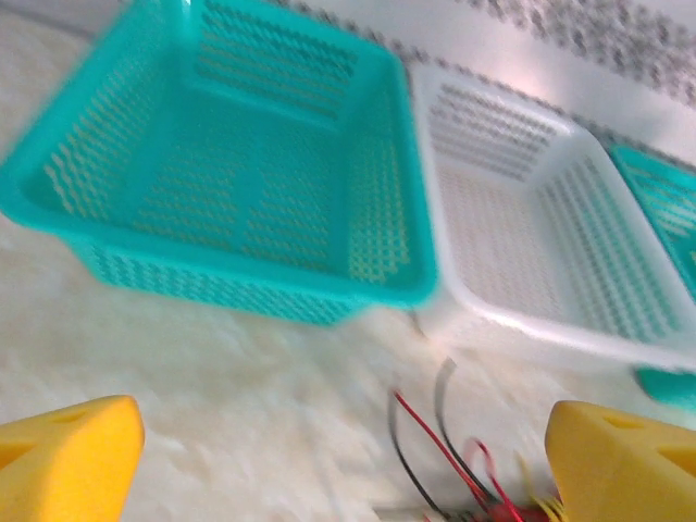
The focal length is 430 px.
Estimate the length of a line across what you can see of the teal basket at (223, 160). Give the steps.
Real size: about 26.1 cm
Opposite edges: (43, 114), (423, 189)
Size in the image = sqrt((423 - 43)^2 + (189 - 114)^2) = 387 px
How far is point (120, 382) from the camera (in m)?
0.278
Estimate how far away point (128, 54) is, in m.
0.330
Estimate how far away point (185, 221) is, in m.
0.365
